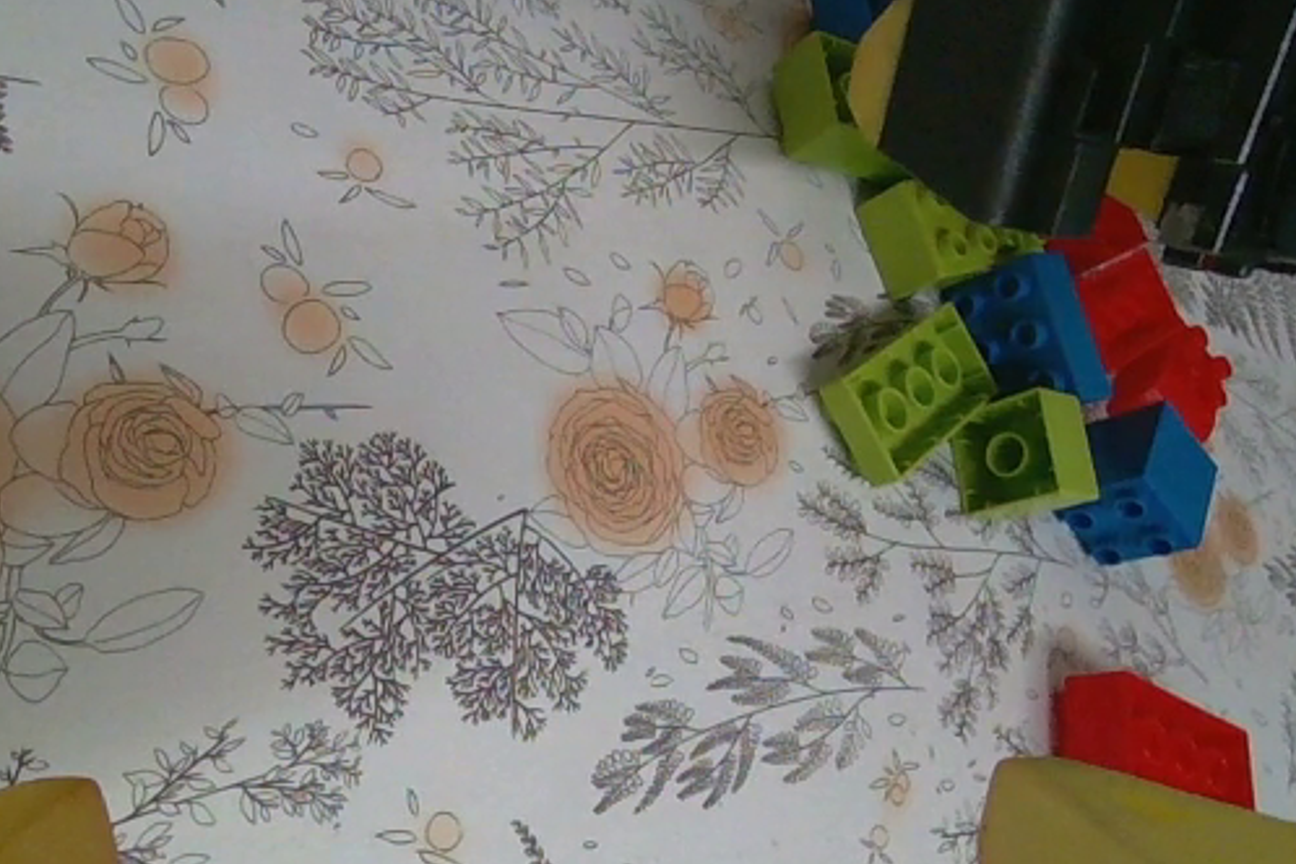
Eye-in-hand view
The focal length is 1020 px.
Is the gripper opening of 15 millimeters wide enough to fit around the blue brick at (1024, 316)? Answer in JSON. -> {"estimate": false}
To place the blue lego at (1156, 474) at the lime green brick at (901, 402), which direction across the image would it travel, left or right? Answer in JSON. -> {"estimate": "left"}
Say whether the blue lego at (1156, 474) appears up or down from the blue brick at (1024, 316) in the image. Answer in JSON. -> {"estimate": "down"}
Determine whether the blue brick at (1024, 316) must move left or right to become horizontally centred in the image. Answer in JSON. -> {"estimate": "left"}
